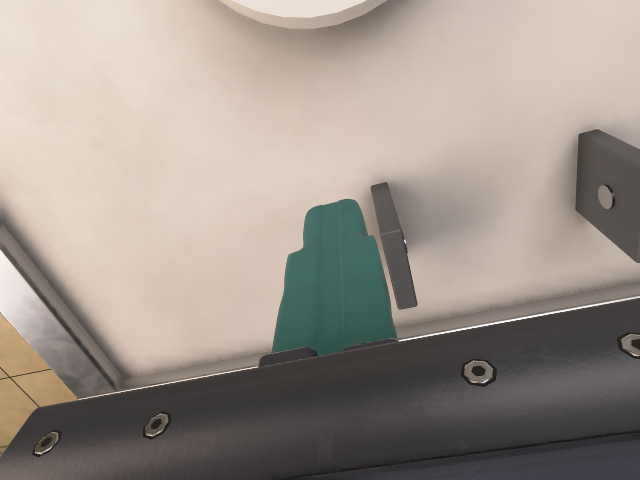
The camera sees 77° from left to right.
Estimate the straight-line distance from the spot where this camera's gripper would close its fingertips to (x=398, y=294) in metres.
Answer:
0.328

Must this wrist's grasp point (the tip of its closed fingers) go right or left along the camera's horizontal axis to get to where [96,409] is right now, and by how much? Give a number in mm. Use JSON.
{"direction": "left", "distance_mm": 46}

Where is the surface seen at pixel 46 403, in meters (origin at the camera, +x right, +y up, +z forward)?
(-1.441, -0.861, 2.106)

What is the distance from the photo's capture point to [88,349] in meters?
0.673

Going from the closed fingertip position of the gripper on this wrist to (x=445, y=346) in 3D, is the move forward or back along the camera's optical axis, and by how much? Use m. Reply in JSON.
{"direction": "back", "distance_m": 0.091}

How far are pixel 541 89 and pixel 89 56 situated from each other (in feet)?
1.722

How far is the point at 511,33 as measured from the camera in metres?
0.437

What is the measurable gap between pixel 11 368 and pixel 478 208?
234.8 cm

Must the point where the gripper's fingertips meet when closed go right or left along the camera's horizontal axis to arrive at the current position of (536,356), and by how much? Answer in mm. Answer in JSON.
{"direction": "right", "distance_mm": 24}

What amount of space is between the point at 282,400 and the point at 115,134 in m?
0.536

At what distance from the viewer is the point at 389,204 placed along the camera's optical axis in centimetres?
47.1

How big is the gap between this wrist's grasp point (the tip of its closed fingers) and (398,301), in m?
0.335

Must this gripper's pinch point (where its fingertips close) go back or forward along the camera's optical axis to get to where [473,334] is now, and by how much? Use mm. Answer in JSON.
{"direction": "back", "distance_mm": 90}

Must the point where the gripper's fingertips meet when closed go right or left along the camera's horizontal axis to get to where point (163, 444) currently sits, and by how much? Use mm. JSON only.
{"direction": "left", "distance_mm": 30}

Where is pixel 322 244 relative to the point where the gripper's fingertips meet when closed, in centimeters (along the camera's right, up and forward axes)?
(-0.6, -0.7, -2.9)

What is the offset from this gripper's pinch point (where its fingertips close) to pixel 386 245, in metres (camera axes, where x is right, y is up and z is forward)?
(0.065, -0.012, 0.276)

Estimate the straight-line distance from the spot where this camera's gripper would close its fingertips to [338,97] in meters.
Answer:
0.364

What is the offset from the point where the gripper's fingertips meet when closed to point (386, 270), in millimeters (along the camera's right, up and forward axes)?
(94, -52, 451)

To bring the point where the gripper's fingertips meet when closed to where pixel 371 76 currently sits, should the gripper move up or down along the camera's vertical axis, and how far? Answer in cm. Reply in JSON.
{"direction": "up", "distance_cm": 18.4}

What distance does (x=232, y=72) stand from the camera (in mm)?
465
